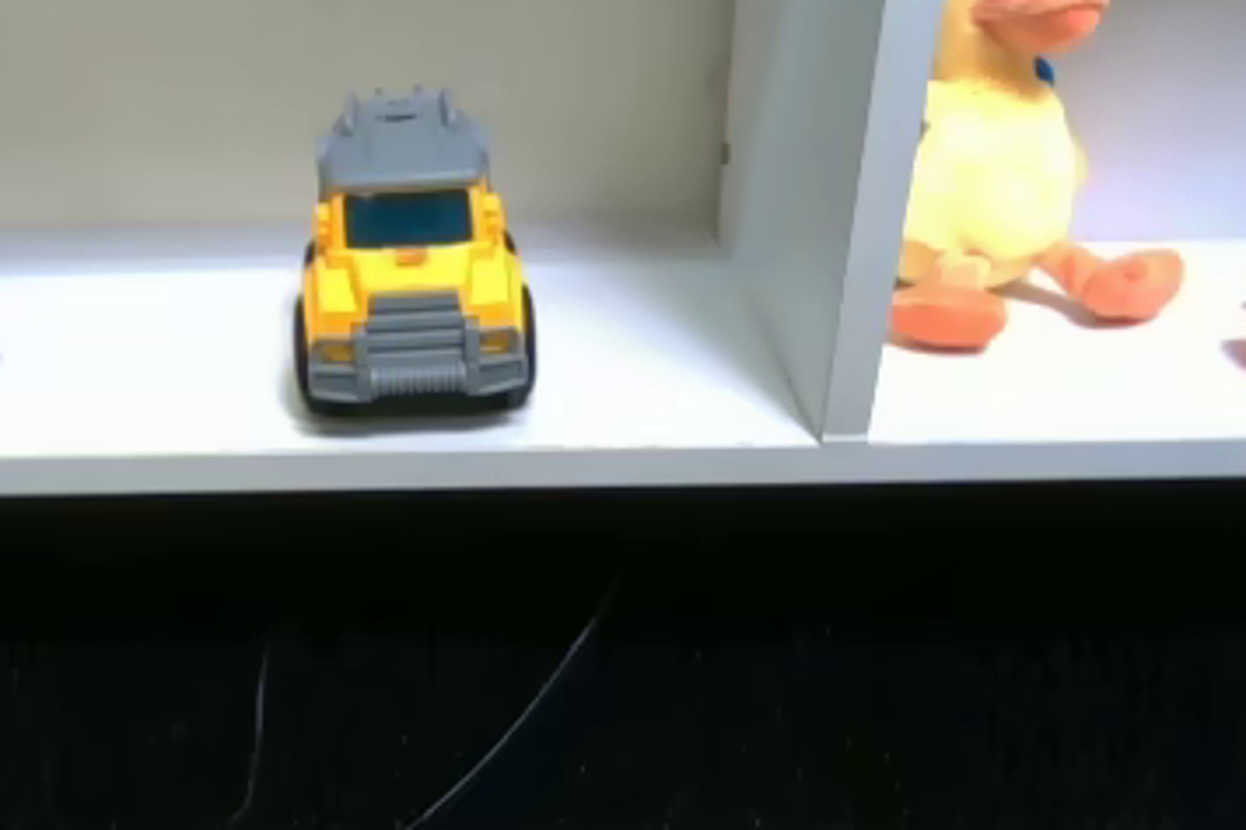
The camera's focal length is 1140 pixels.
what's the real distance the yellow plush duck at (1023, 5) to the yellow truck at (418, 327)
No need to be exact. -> 8 inches
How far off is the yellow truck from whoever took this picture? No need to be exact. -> 11 inches
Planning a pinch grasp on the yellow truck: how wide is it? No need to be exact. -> 2 inches
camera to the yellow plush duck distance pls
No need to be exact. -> 12 inches
